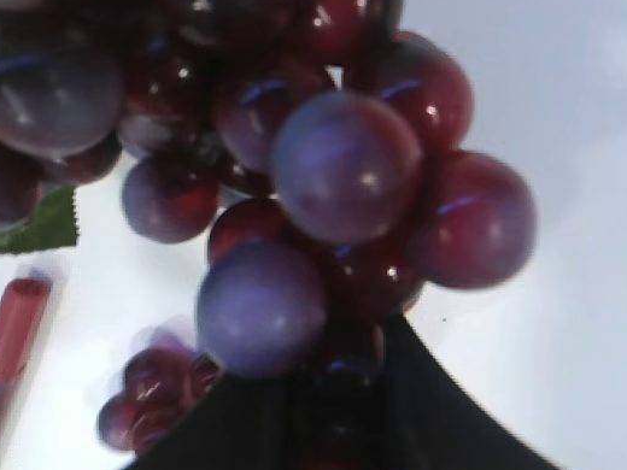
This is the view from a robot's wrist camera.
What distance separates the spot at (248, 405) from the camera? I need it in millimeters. 83 mm
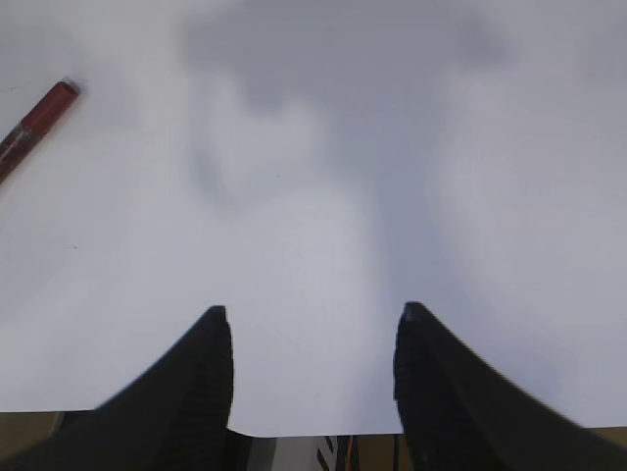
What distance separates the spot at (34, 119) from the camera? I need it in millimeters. 272 mm
